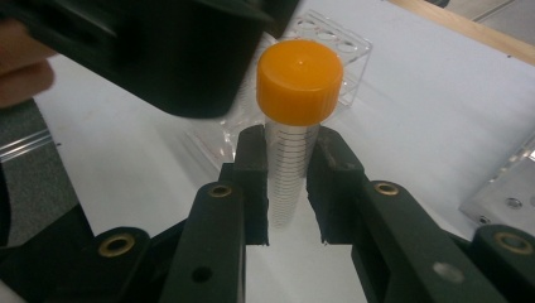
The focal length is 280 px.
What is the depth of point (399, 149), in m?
0.256
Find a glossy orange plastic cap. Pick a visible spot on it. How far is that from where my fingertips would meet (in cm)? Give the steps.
Where the fingertips would meet: at (288, 167), depth ≈ 11.2 cm
Glossy orange plastic cap: at (299, 71), depth ≈ 5.7 cm
Forward = object depth - fingertip depth = 5.7 - 11.2 = -5.5 cm
Right of the fingertips ≈ -0.2 cm
Down from the fingertips ≈ -2.3 cm
Straight-line distance = √(forward² + right² + down²) = √((-5.5)² + (-0.2)² + (-2.3)²) = 6.0 cm
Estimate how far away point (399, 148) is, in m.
0.258
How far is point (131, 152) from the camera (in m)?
0.250
